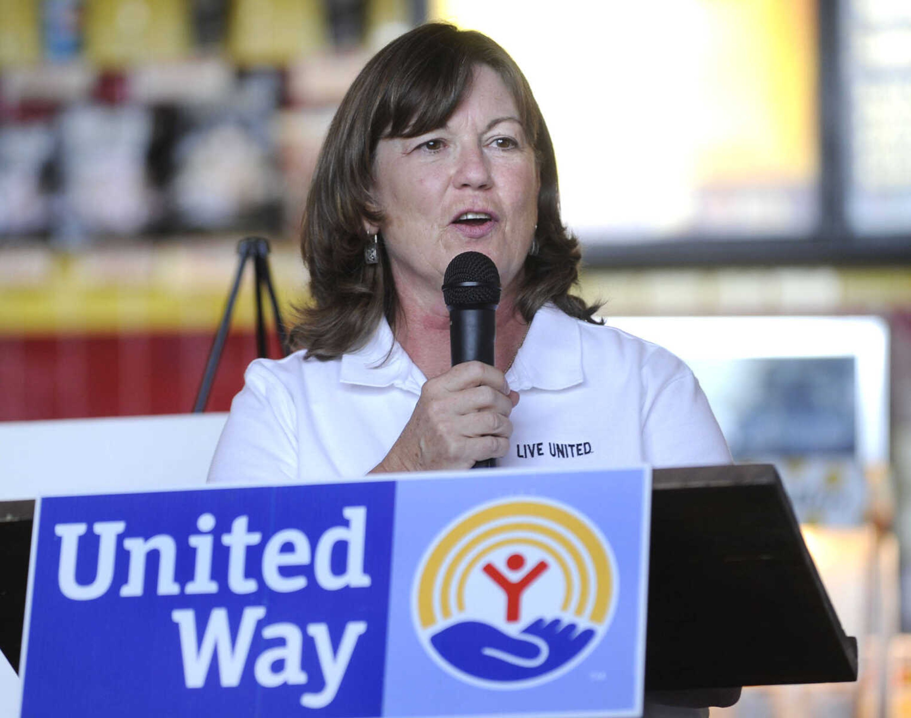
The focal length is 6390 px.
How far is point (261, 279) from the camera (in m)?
6.117
